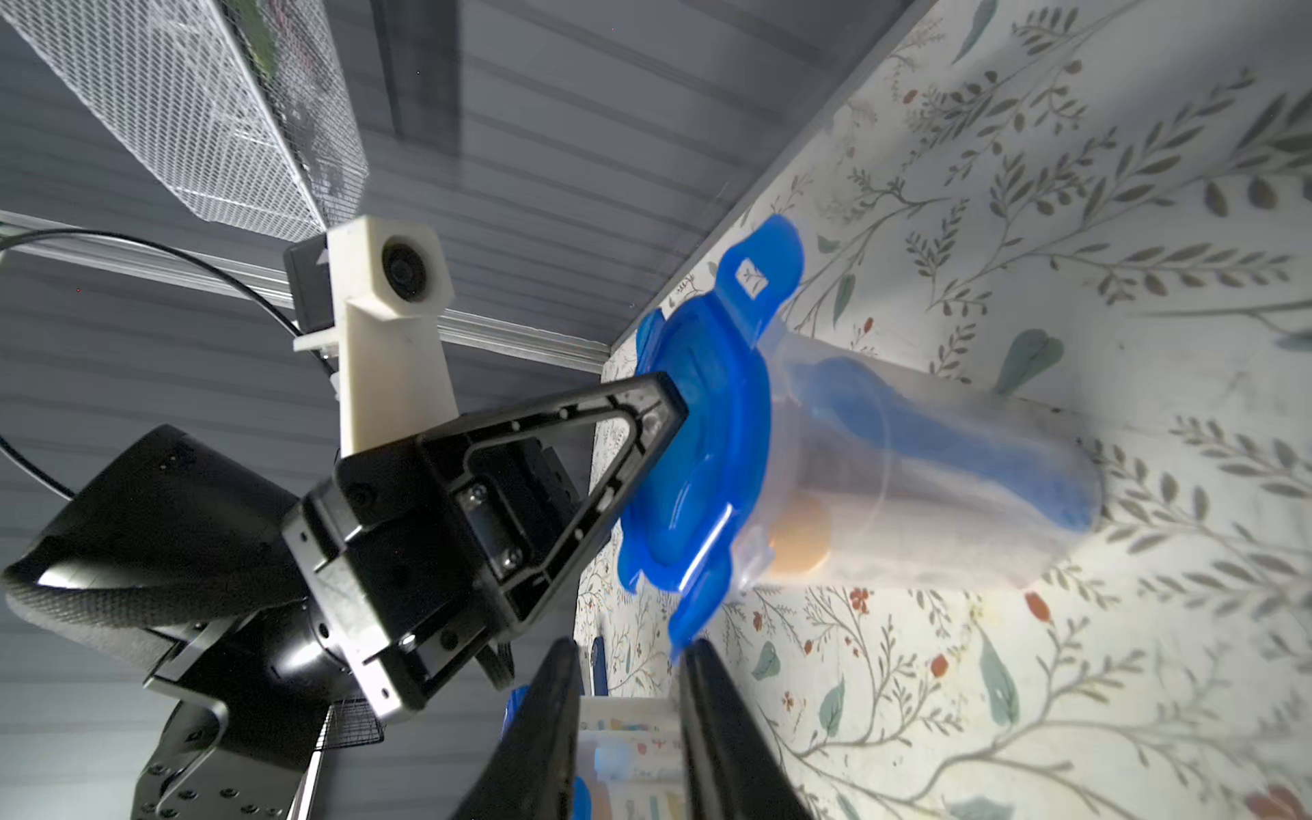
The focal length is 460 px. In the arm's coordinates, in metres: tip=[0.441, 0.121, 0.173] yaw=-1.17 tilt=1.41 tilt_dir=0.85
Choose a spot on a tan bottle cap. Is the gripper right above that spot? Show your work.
Tan bottle cap: pixel (799, 536)
Going straight down, the gripper lands at: (1143, 703)
Gap right in the image ≈ 0.005 m, after correcting for the viewing angle (in raw pixels, the point is left of the landing spot)
Gap up in the image ≈ 0.029 m
Image right, in the arm's axes = (cos(yaw), sin(yaw)) = (cos(-1.17), sin(-1.17)) = (0.390, -0.921)
Image up, in the arm's axes = (-sin(yaw), cos(yaw)) = (0.921, 0.390)
Move = gap right × image right + gap up × image up = 0.005 × (0.390, -0.921) + 0.029 × (0.921, 0.390) = (0.029, 0.007) m
Target = tip + move = (0.441, 0.121) + (0.029, 0.007) = (0.470, 0.128) m
Length of the move = √(0.029² + 0.007²) = 0.030 m
Lined up (within 0.02 m)? 0.030 ≥ 0.02, so no
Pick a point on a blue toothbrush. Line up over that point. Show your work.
Blue toothbrush: pixel (959, 454)
Going straight down, the gripper lands at: (1143, 703)
Gap right in the image ≈ 0.022 m, after correcting for the viewing angle (in raw pixels, the point is left of the landing spot)
Gap up in the image ≈ 0.056 m
Image right, in the arm's axes = (cos(yaw), sin(yaw)) = (cos(-1.17), sin(-1.17)) = (0.390, -0.921)
Image up, in the arm's axes = (-sin(yaw), cos(yaw)) = (0.921, 0.390)
Move = gap right × image right + gap up × image up = 0.022 × (0.390, -0.921) + 0.056 × (0.921, 0.390) = (0.060, 0.002) m
Target = tip + move = (0.441, 0.121) + (0.060, 0.002) = (0.501, 0.123) m
Length of the move = √(0.060² + 0.002²) = 0.060 m
Already lined up (within 0.02 m)? 0.060 ≥ 0.02, so no
